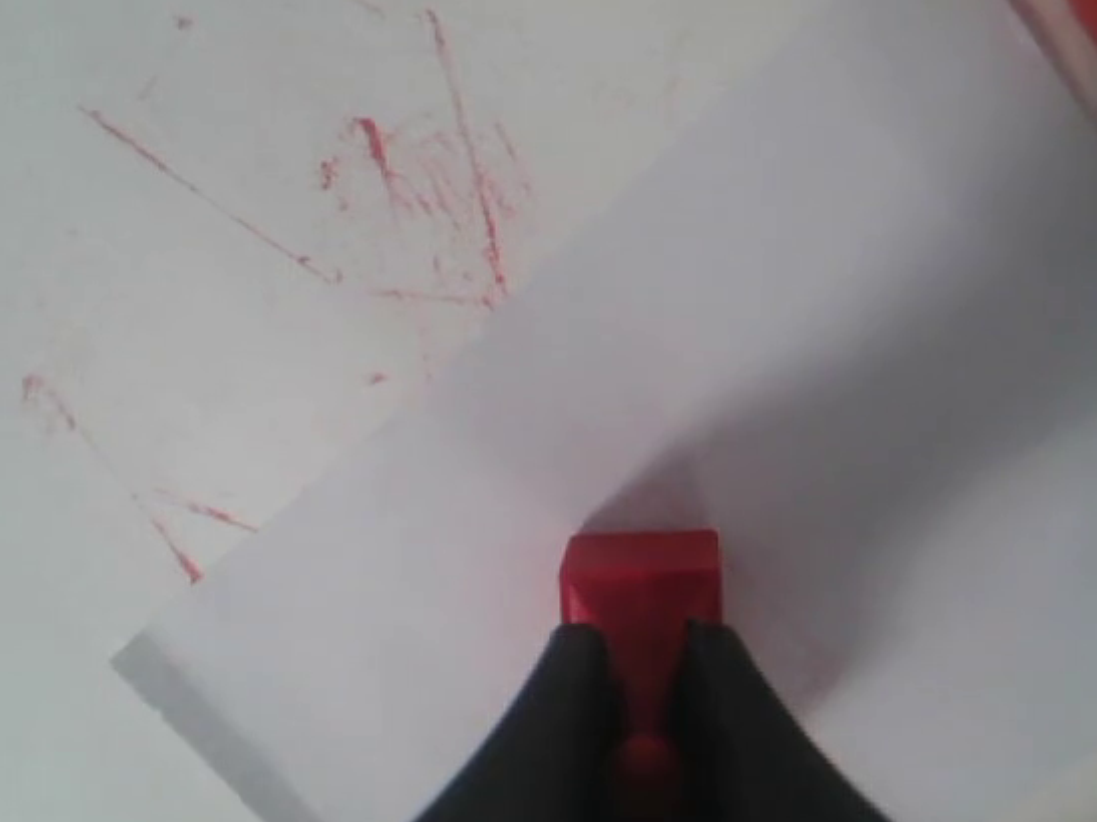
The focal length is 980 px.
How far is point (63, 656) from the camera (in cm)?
14.9
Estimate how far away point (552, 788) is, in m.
0.080
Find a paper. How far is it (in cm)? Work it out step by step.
Position in the image: (883, 337)
Opposite edges: (521, 293), (999, 814)
Span in pixels = √((999 - 521)² + (814 - 293)²) = 707 px
Actual span ≈ 10.6 cm
Depth = focal length · actual span / span in pixels = 980 · 10.6 / 707 = 14.7 cm
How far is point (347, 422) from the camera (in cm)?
14.0
